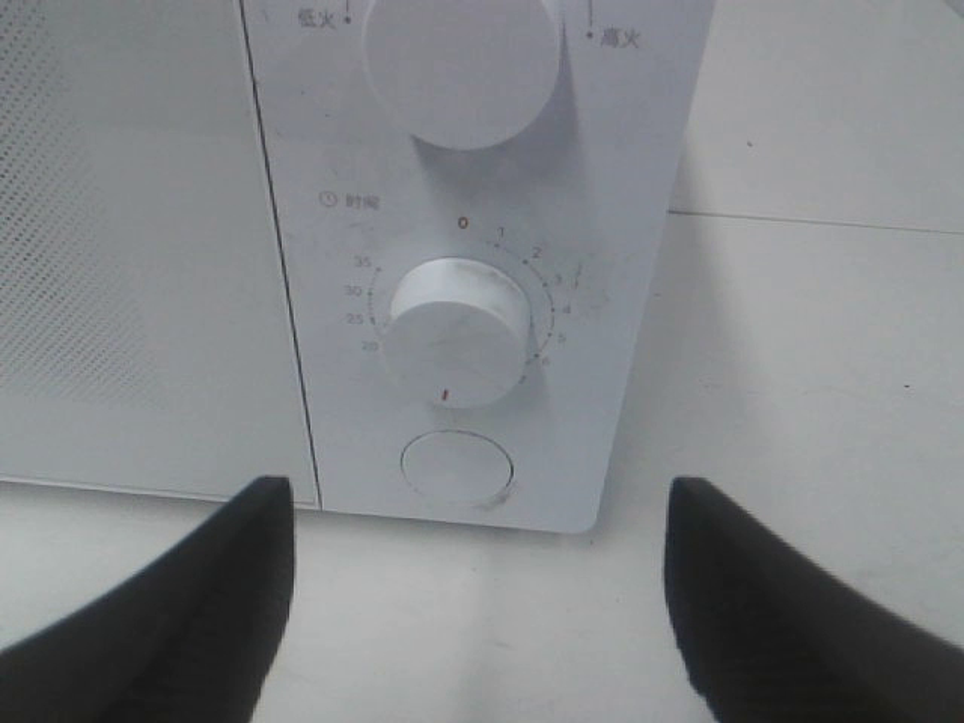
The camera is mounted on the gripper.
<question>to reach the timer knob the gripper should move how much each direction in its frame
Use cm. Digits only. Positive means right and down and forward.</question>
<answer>(-0.5, -0.9, 6.8)</answer>
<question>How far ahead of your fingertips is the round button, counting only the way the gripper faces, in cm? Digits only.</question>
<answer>10.6</answer>
